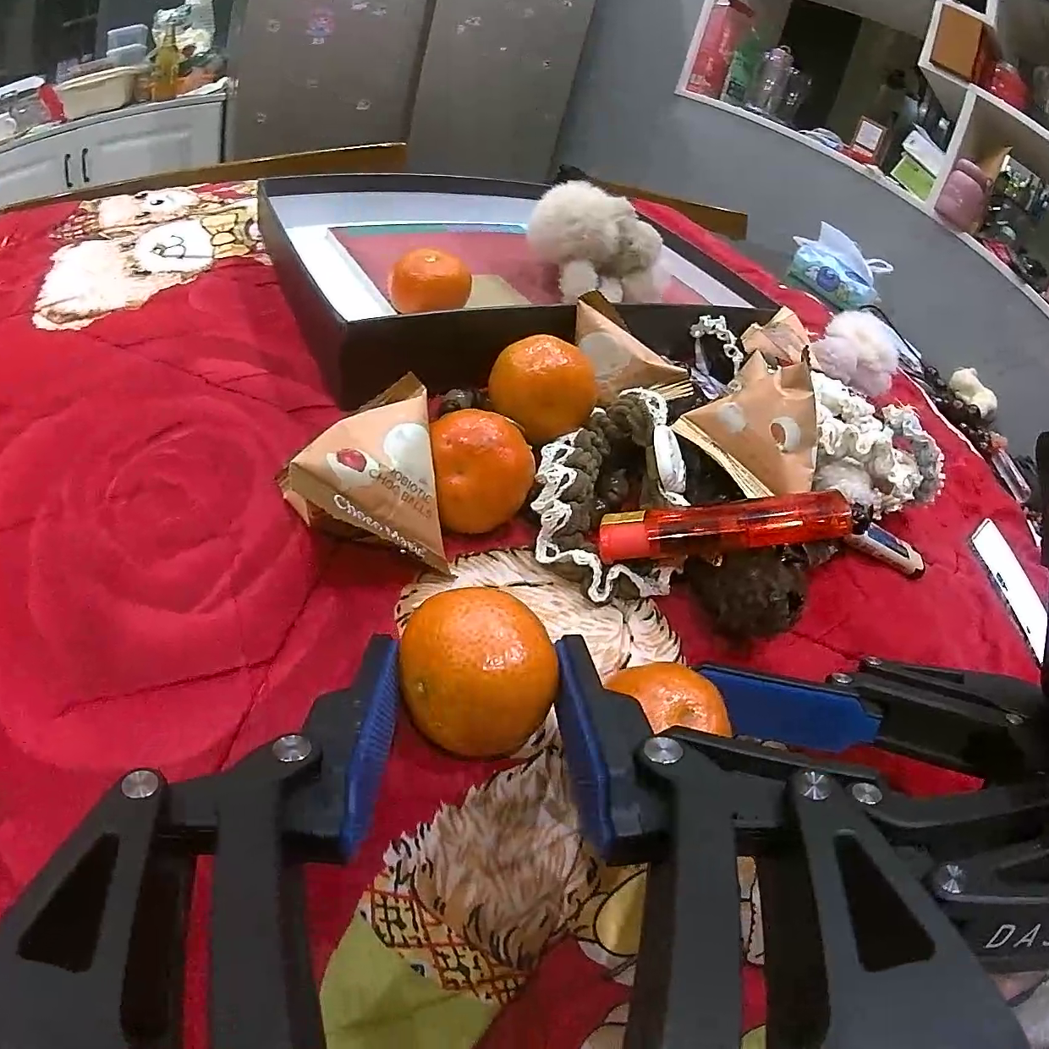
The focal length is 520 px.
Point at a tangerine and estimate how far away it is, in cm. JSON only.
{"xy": [478, 669], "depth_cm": 10.1}
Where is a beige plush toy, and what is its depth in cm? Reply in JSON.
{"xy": [593, 236], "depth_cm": 25.3}
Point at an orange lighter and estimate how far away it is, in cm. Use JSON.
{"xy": [723, 525], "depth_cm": 14.1}
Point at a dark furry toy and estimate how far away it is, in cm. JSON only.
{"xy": [749, 584], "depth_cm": 13.7}
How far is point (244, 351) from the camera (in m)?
0.206
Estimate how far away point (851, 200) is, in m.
0.659
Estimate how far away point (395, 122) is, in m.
1.002
